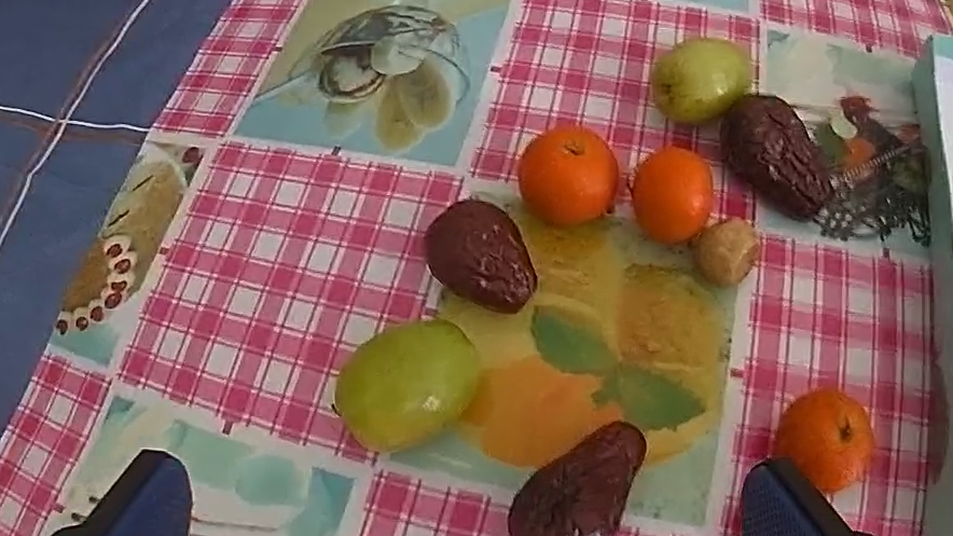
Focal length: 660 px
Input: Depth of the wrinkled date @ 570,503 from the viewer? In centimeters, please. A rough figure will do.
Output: 19 cm.
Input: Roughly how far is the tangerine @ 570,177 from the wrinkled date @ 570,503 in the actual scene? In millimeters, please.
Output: 115 mm.
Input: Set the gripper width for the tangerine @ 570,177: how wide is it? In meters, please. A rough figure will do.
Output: 0.04 m.
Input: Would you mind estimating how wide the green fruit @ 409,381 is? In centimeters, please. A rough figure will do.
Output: 5 cm.
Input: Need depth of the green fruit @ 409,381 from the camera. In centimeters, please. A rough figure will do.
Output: 21 cm.
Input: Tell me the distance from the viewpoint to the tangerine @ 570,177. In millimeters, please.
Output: 239 mm.
